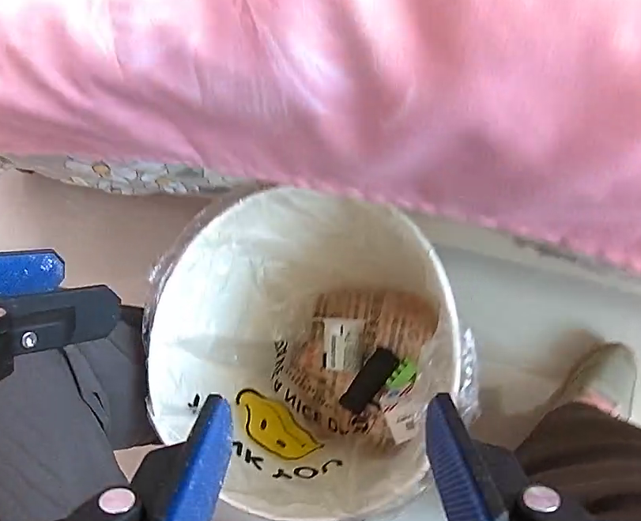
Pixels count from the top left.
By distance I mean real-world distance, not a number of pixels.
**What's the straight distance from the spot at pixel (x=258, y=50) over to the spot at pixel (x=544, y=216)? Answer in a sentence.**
Between the spot at pixel (x=258, y=50) and the spot at pixel (x=544, y=216), the distance is 126 millimeters.

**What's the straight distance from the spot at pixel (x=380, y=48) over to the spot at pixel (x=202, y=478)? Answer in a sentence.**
Between the spot at pixel (x=380, y=48) and the spot at pixel (x=202, y=478), the distance is 131 millimeters.

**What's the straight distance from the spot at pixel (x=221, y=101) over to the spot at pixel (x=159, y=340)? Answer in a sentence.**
Between the spot at pixel (x=221, y=101) and the spot at pixel (x=159, y=340), the distance is 246 millimeters.

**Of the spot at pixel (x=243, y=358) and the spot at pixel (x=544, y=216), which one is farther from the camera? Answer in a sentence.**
Between the spot at pixel (x=243, y=358) and the spot at pixel (x=544, y=216), the one that lies farther from the camera is the spot at pixel (x=243, y=358).

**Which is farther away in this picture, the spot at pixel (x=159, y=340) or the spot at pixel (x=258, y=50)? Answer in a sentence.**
In this photo, of the spot at pixel (x=159, y=340) and the spot at pixel (x=258, y=50), the more distant one is the spot at pixel (x=159, y=340).

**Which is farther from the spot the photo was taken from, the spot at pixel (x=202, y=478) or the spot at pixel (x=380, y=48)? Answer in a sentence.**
Of the pair the spot at pixel (x=202, y=478) and the spot at pixel (x=380, y=48), the one farther out is the spot at pixel (x=380, y=48).

